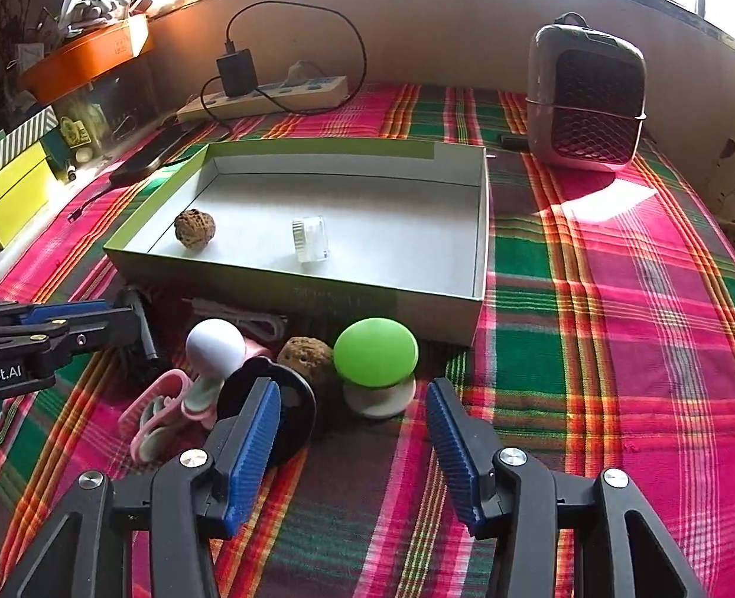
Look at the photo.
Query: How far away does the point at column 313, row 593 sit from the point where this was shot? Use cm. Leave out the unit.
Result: 10.4
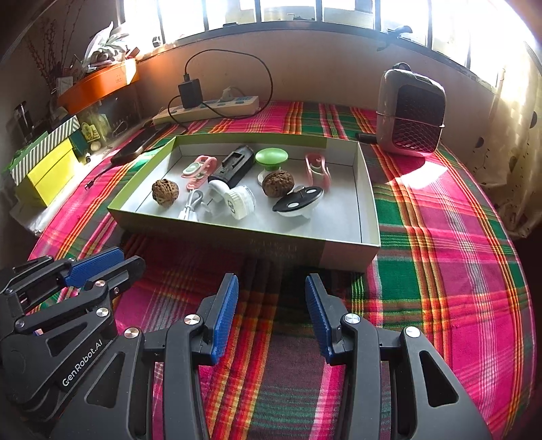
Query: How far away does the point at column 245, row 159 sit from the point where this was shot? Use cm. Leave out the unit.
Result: 22.2
